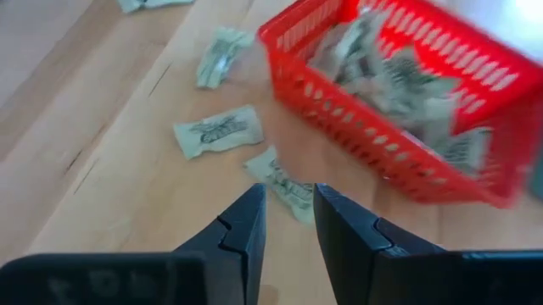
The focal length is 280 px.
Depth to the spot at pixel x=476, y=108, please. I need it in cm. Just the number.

19.7

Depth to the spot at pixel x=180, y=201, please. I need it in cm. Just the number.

15.9

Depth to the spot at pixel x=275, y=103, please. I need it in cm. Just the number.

19.8

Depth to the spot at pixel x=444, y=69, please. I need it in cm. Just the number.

19.6

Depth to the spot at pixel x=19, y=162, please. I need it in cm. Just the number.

15.6

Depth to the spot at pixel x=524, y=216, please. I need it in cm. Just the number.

18.1

